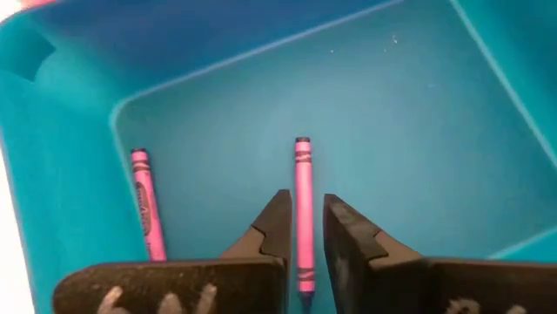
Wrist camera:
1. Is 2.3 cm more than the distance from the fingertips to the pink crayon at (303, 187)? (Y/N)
N
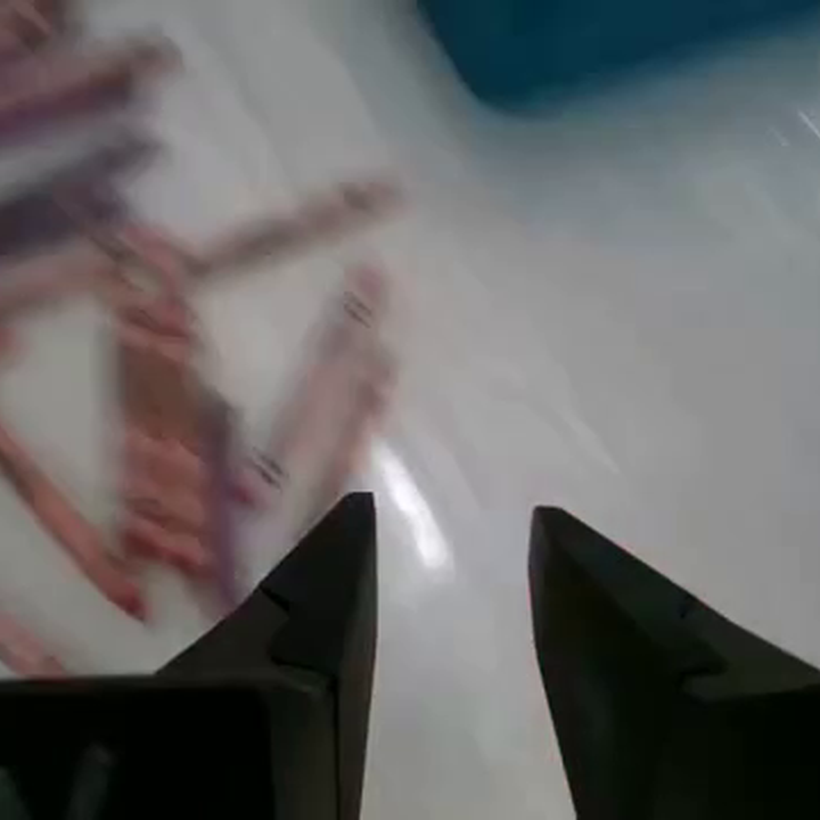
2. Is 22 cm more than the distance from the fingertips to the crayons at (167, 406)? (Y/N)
Y
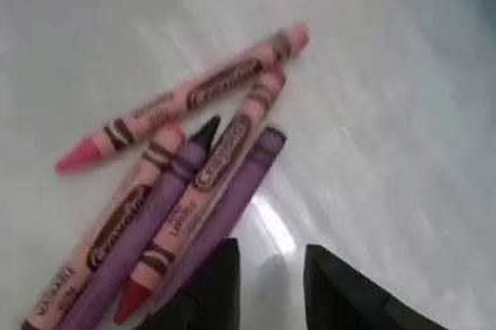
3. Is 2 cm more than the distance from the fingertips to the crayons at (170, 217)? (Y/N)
N
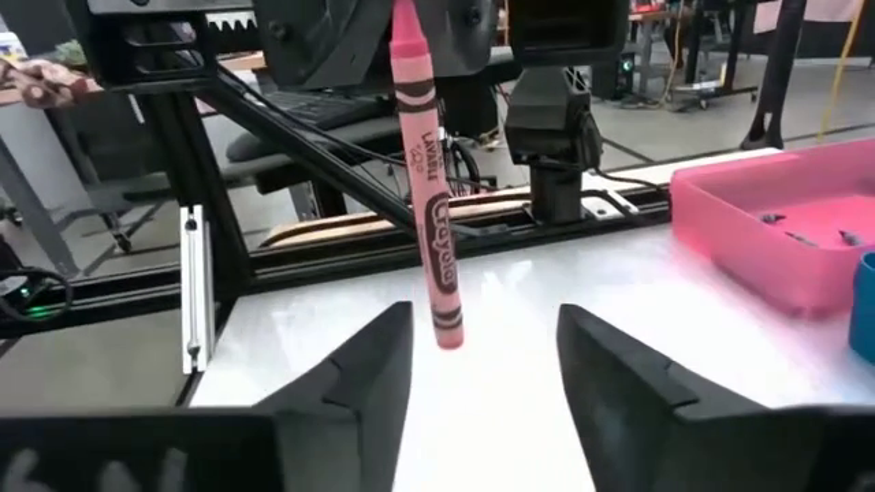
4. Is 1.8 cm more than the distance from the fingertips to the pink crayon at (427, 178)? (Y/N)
N
